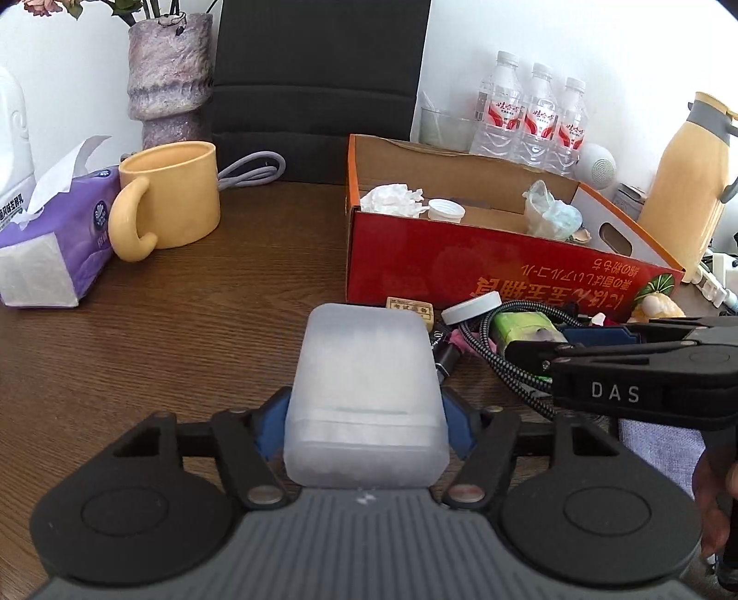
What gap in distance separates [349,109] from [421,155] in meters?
0.106

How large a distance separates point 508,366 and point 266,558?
163 mm

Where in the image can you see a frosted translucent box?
(367, 397)

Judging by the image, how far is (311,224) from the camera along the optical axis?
1.086ft

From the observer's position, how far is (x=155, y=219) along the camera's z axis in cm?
24.8

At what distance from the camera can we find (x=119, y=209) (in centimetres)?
19.8

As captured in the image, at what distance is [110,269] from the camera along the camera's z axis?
0.240 m

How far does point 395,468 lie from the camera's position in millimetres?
104

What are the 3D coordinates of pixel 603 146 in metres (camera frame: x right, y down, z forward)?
(0.442, -0.305, 0.480)

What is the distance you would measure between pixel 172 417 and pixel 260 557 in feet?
0.194

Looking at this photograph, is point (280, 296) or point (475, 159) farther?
point (475, 159)

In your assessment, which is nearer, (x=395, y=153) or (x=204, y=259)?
(x=204, y=259)

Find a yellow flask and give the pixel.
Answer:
(683,185)

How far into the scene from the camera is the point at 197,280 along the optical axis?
24.4 cm

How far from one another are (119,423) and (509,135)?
1.835 feet

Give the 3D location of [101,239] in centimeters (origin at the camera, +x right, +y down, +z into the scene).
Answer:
(-22.6, -5.9, 22.5)

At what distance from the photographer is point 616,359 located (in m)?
0.113

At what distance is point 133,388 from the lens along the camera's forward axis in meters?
0.163

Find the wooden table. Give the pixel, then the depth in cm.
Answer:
(194, 323), 20.9 cm

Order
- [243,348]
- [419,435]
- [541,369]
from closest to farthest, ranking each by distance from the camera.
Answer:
[419,435] < [541,369] < [243,348]
